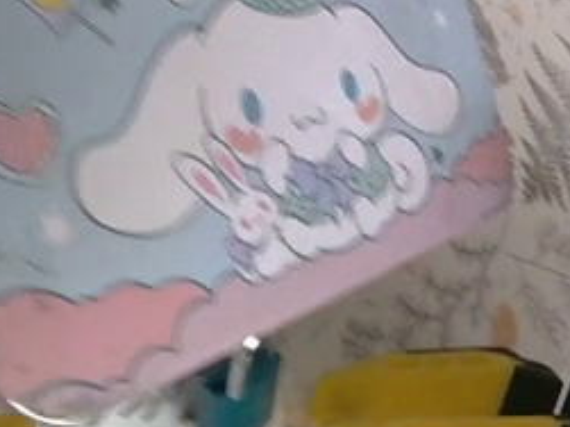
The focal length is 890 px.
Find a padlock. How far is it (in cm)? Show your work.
Position in the image: (230, 400)
Edges: (196, 394), (270, 408)
Apparent size = √((270 - 196)² + (408 - 394)²) = 75 px
Physical size ≈ 2.1 cm
Distance = focal length · physical size / apparent size = 890 · 2.1 / 75 = 24.9 cm
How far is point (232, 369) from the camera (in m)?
0.233
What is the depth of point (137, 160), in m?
0.168
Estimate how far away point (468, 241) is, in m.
0.374
